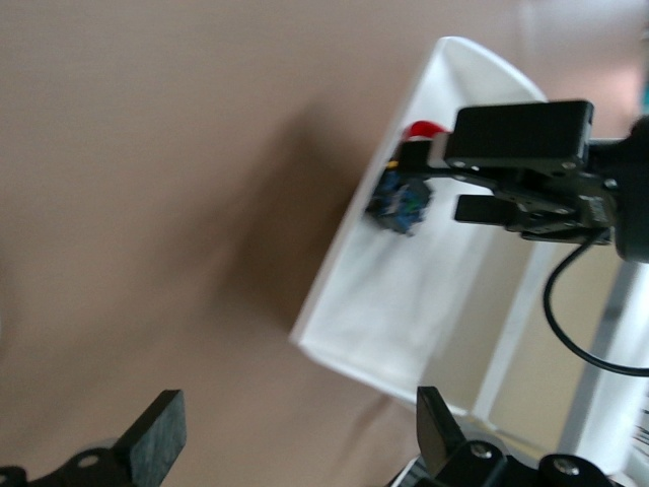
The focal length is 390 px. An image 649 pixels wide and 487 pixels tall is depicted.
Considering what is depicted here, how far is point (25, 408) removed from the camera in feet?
0.968

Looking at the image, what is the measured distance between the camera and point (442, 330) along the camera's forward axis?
403 millimetres

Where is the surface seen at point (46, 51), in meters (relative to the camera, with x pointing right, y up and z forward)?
(-0.187, 0.130, 0.259)

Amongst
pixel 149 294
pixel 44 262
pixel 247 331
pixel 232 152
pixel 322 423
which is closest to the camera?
pixel 44 262

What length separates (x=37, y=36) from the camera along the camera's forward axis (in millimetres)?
254

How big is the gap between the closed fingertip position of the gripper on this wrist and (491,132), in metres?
0.183

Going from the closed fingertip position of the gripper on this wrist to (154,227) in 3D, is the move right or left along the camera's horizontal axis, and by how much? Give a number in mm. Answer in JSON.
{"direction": "left", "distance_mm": 136}

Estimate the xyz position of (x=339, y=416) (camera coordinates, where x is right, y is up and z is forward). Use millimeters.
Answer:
(16, -240, 559)

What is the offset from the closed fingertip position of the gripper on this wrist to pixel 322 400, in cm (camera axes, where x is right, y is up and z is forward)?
(0.4, -14.3, 36.4)

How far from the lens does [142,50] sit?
296 millimetres

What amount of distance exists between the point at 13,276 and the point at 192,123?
0.175m

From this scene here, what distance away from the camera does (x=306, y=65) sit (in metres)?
0.398

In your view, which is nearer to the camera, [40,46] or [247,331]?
[40,46]

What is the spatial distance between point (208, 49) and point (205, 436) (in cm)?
37.7

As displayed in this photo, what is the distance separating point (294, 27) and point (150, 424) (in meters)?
0.372

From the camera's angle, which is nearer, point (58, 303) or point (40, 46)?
point (40, 46)

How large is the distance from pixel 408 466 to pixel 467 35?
0.746 m

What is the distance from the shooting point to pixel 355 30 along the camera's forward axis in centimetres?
43.0

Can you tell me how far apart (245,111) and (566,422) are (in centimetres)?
37.3

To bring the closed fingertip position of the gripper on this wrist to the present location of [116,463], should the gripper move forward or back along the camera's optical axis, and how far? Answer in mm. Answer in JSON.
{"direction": "back", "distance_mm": 61}

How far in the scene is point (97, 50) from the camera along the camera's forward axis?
10.93 inches

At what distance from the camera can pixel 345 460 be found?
0.594 metres

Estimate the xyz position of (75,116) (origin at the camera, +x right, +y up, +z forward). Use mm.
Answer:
(-179, 94, 277)

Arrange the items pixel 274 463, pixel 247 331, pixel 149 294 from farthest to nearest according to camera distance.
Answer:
pixel 274 463 > pixel 247 331 > pixel 149 294

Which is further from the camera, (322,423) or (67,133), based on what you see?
(322,423)

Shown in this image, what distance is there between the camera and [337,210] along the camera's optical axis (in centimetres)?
47.2

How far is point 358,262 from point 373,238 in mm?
27
